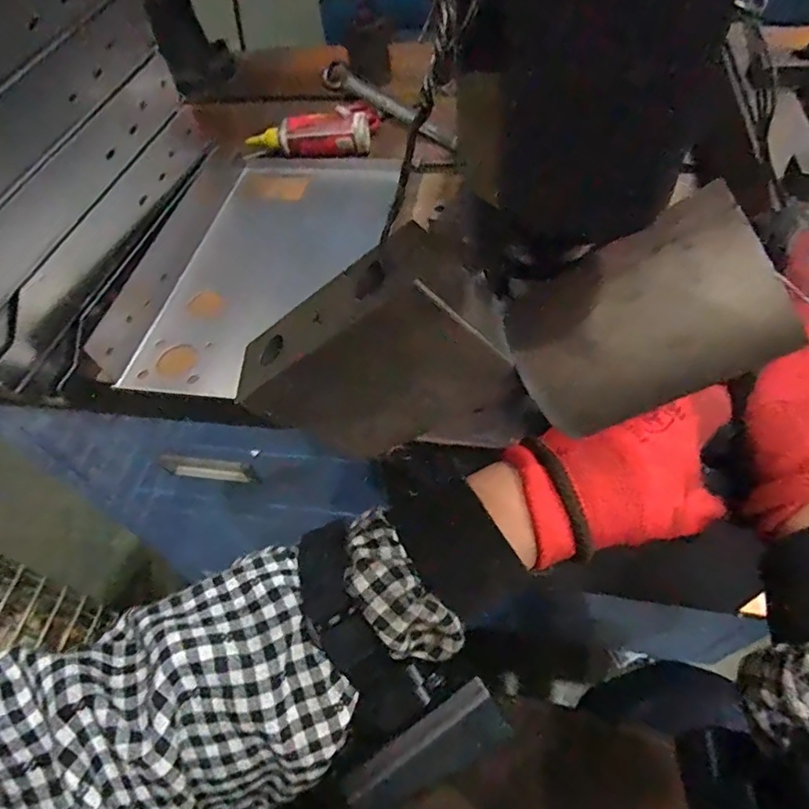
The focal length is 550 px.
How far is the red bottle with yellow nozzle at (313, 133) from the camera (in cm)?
59.4
